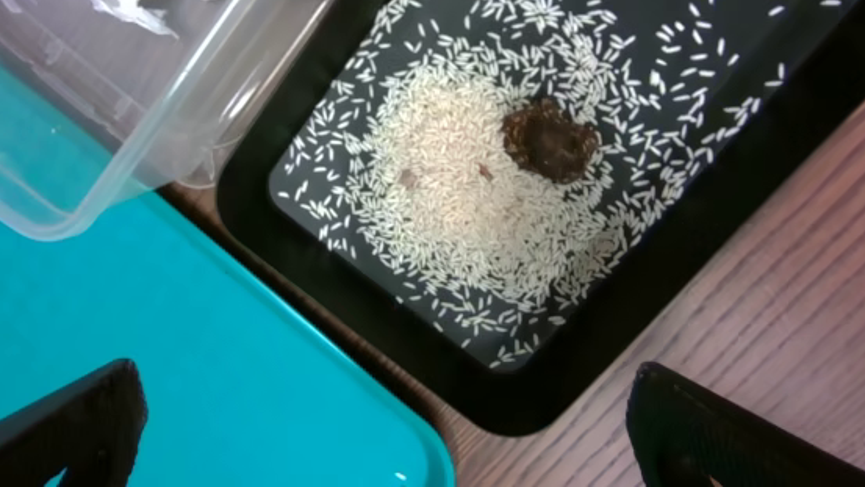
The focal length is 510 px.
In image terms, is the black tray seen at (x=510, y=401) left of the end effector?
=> no
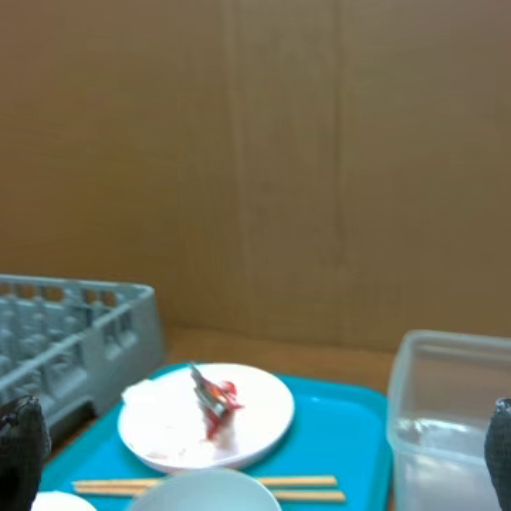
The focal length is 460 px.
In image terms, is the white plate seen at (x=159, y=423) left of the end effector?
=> yes
